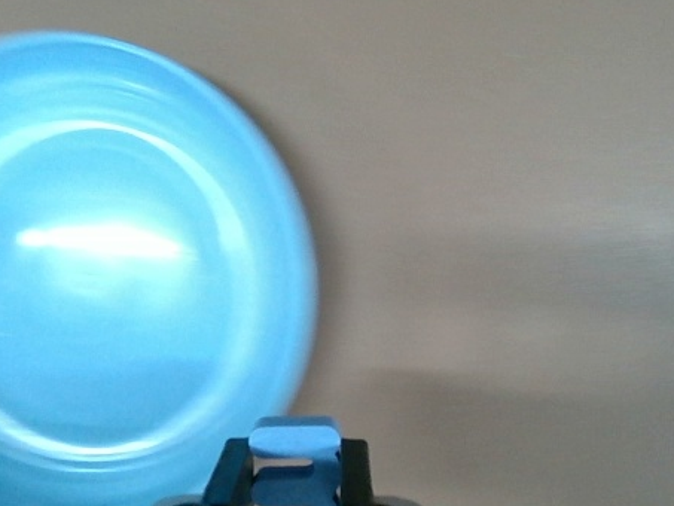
> What is the depth separation between the small blue letter seen at [293, 484] and the point at [658, 221], the farther of the two? Use meters.
By about 0.098 m.
> Tell me the distance between the camera and the point at [505, 420]. Use meters.
Its depth is about 0.243 m.
> What's the spatial distance between the small blue letter seen at [293, 484] and the point at [639, 226]? Use meters.
About 0.182 m, straight-line.
> Range to the point at [36, 258]? Use meters.
That's 0.244 m.
> Would you say the point at [280, 337] lies more than 0.5 m from where the camera is? Reply YES or NO.
NO
> How far off is the point at [90, 298] from whoever took this picture? Use meters.
Depth: 0.244 m.
